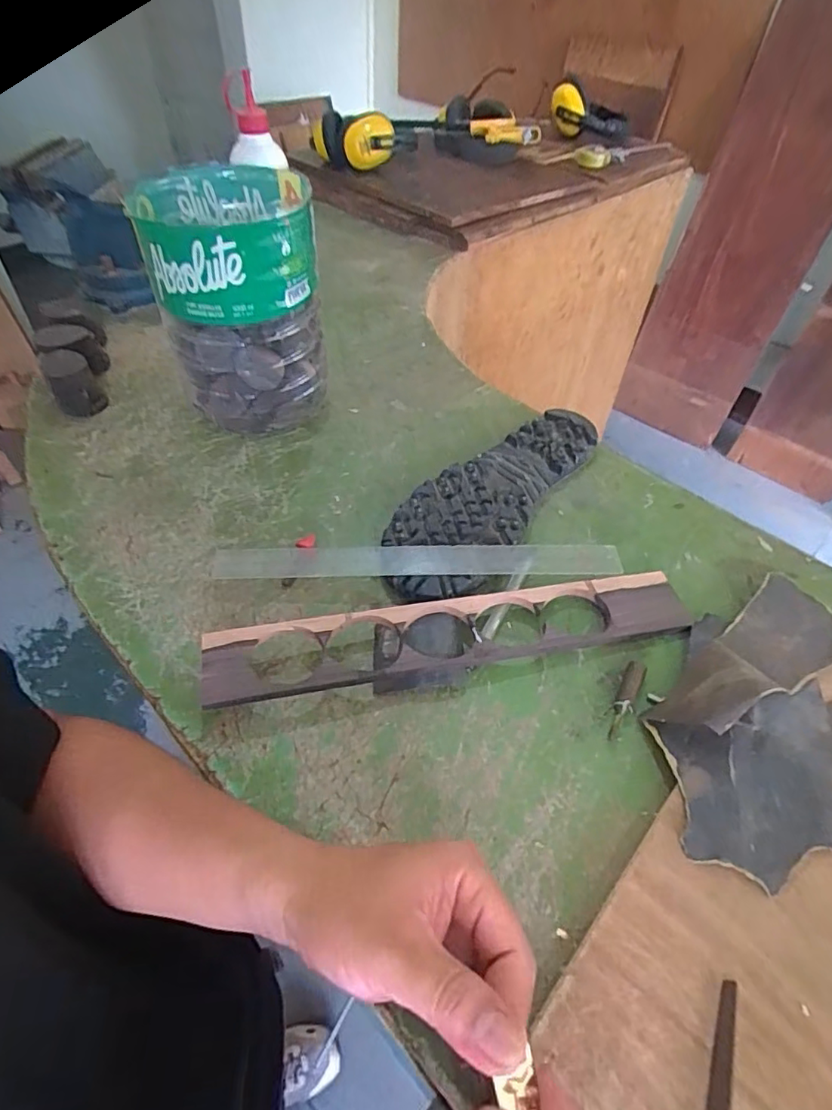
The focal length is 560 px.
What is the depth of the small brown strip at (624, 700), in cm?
37.5
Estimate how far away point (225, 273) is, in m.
0.452
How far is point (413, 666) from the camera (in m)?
0.382
